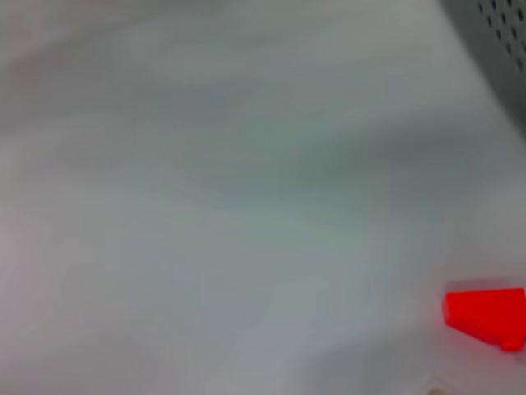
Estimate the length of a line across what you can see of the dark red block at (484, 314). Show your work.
Physical size ~ 2.1 cm
Endpoints: (484, 290), (484, 341)
Size in pixels = 341 - 290 = 51 px
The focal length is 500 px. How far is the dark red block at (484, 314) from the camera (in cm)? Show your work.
Depth = focal length * physical size / size in pixels = 500 * 2.1 / 51 = 20.6 cm
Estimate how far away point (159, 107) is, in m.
0.32
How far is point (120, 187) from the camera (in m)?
0.30
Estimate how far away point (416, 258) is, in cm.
24.5
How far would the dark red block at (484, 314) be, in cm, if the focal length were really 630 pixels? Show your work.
Depth = focal length * physical size / size in pixels = 630 * 2.1 / 51 = 25.9 cm
